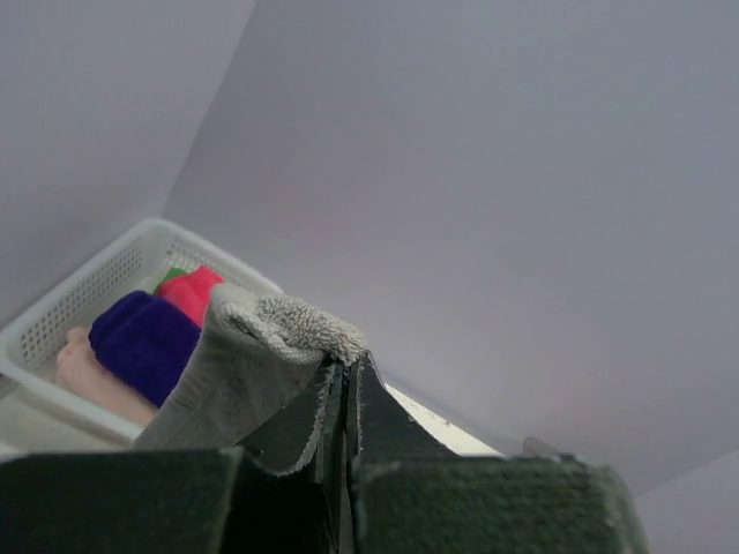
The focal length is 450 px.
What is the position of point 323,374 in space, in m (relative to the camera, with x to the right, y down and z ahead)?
(-0.014, 0.025, 0.118)

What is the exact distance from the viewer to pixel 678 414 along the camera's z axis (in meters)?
0.883

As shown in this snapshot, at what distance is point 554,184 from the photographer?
0.679 metres

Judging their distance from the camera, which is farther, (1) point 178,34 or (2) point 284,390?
(1) point 178,34

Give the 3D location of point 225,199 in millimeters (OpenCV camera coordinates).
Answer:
(-263, -142, 780)

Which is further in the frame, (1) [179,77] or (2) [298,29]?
(2) [298,29]

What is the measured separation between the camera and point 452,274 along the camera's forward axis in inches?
31.16

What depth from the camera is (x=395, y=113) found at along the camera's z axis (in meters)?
0.662

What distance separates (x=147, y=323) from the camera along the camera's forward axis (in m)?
0.543

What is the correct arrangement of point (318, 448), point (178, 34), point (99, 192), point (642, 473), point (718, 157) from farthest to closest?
point (642, 473) > point (718, 157) > point (99, 192) > point (178, 34) > point (318, 448)

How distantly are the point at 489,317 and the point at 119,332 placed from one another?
1.941 feet

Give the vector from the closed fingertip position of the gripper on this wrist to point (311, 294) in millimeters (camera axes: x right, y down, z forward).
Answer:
(-117, 3, 712)

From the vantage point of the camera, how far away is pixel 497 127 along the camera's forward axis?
64.8 centimetres

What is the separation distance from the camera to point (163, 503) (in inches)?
1.23

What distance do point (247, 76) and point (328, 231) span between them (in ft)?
0.888

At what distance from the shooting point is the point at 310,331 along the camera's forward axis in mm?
138

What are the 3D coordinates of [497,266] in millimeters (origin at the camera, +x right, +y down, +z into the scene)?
(205, -25, 769)

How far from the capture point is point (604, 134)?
0.629 meters

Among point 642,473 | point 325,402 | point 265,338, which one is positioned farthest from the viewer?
point 642,473

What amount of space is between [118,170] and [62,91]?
19.2cm

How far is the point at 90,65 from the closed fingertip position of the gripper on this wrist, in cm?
39.8

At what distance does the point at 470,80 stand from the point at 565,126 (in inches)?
5.88

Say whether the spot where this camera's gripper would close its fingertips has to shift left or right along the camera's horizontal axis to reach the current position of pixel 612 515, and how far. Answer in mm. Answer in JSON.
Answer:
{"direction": "right", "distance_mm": 25}

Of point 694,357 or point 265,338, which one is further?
point 694,357

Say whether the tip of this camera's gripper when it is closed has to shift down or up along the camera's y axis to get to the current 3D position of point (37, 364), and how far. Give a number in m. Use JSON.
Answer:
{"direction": "down", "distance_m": 0.077}

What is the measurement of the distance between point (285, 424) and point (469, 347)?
814 millimetres

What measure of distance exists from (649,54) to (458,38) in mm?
244
